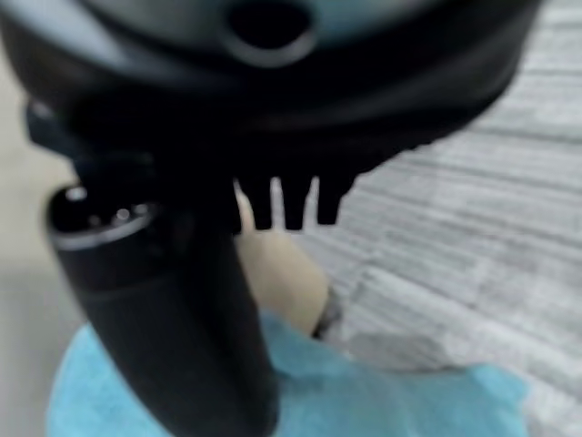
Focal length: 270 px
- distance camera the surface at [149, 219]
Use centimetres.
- Approximately 6.6 cm.
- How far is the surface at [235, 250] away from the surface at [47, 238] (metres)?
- Best guess: 0.047 m.
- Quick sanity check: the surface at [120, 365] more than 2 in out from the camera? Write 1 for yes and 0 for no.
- 1
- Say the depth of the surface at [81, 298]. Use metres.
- Looks like 0.070 m.
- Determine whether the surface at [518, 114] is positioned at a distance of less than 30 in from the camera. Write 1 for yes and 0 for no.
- 1
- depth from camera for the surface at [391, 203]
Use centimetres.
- About 47.3 cm from the camera.
